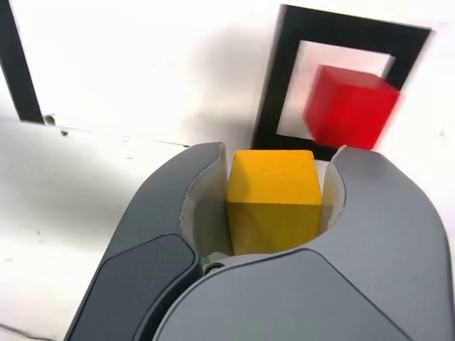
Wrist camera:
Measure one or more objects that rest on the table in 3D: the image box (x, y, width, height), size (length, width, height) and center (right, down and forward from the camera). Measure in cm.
1. red cube: [304, 65, 96, 84]; [4.0, 4.0, 4.1]; [7.7, -4.4, 18.4] cm

